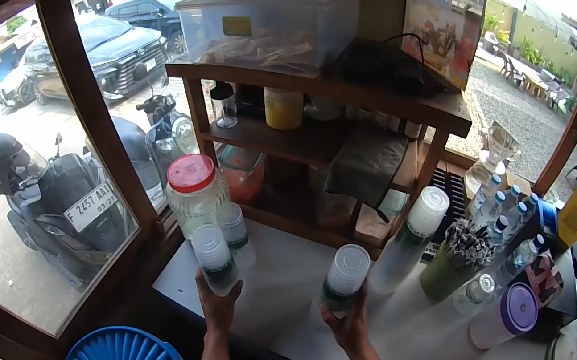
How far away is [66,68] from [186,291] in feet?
1.920

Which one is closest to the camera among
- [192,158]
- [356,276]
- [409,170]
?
[356,276]

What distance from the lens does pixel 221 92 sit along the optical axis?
1.983 ft

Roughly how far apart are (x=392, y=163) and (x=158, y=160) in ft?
4.366

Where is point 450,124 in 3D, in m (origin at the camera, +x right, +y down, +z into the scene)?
(0.274, -0.095, 0.397)

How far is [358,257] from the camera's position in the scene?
1.344 feet

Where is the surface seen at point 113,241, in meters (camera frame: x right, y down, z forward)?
(-0.810, 0.285, 1.068)

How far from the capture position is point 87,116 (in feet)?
1.357

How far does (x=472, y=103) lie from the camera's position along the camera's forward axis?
4001mm

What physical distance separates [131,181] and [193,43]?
361mm

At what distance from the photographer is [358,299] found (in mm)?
464

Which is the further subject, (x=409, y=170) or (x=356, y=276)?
(x=409, y=170)

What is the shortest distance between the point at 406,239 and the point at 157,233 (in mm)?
625

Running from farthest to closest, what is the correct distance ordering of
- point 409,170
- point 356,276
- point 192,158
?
1. point 192,158
2. point 409,170
3. point 356,276

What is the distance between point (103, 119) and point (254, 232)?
0.479 m

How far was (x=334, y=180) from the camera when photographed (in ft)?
1.860

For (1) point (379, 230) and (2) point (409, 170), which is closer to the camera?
(2) point (409, 170)

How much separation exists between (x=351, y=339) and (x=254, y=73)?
20.50 inches

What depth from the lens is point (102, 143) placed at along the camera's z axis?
1.541 feet

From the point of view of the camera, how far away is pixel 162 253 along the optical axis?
682 mm

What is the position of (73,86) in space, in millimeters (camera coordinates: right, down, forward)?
(-389, -184, 370)

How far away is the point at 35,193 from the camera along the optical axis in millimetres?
834
